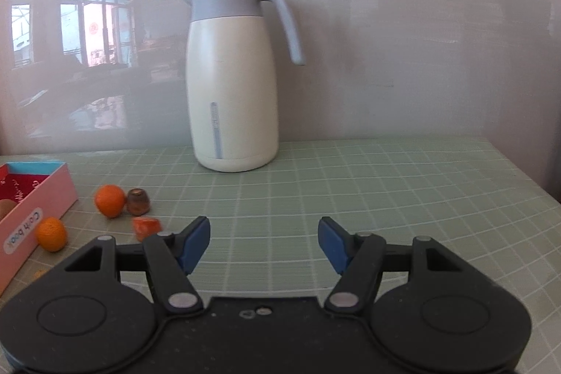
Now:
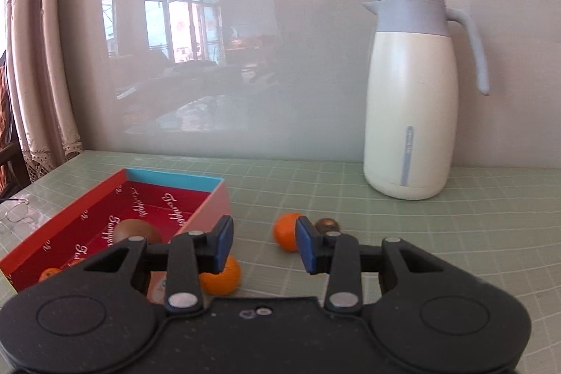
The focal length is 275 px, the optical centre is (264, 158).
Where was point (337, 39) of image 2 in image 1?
[175, 33]
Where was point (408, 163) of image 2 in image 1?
[218, 137]
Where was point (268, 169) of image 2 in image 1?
[120, 156]
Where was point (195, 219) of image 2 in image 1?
[35, 192]
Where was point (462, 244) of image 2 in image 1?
[270, 209]
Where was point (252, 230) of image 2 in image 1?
[90, 204]
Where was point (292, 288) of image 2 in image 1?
hidden
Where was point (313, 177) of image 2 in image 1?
[154, 159]
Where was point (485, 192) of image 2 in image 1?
[321, 161]
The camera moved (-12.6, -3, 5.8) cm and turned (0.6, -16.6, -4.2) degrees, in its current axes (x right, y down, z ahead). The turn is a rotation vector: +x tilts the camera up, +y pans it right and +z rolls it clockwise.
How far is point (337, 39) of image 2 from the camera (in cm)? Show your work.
In image 1: (175, 33)
Lens distortion: too large to triangulate
Depth by eye ~ 39.0 cm
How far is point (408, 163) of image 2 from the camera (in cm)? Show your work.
In image 1: (218, 137)
Lens distortion: too large to triangulate
Depth by eye ~ 29.4 cm
